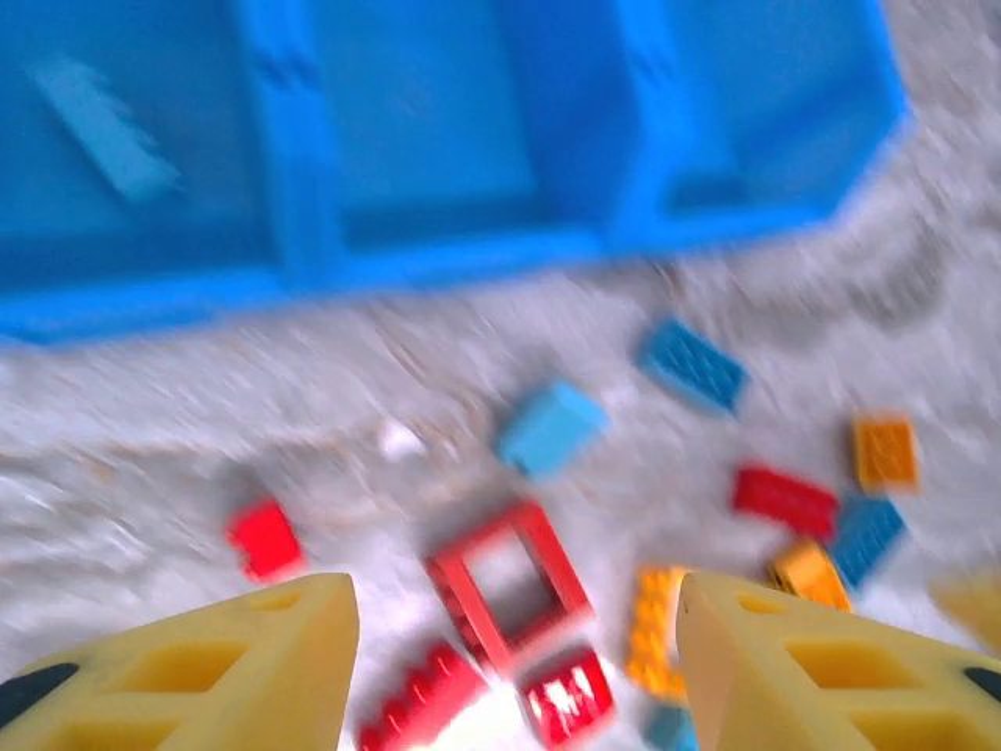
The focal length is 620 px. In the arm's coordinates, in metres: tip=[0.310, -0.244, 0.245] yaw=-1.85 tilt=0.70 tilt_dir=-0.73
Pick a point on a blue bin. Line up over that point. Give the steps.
Blue bin: pixel (297, 157)
Where the gripper would land: (360, 520)
Error right in the picture ≈ -0.038 m
Error up in the picture ≈ 0.128 m
Picture right, in the arm's axes = (cos(yaw), sin(yaw)) = (cos(-1.85), sin(-1.85)) = (-0.276, -0.961)
Picture up, in the arm's axes = (-sin(yaw), cos(yaw)) = (0.961, -0.276)
Move = error right · picture right + error up · picture up = -0.038 · (-0.276, -0.961) + 0.128 · (0.961, -0.276) = (0.133, 0.001) m
Goal = tip + move = (0.310, -0.244) + (0.133, 0.001) = (0.443, -0.243) m
Distance to move = √(0.133² + 0.001²) = 0.133 m
Lined up before moving (within 0.02 m)? 0.133 ≥ 0.02, so no
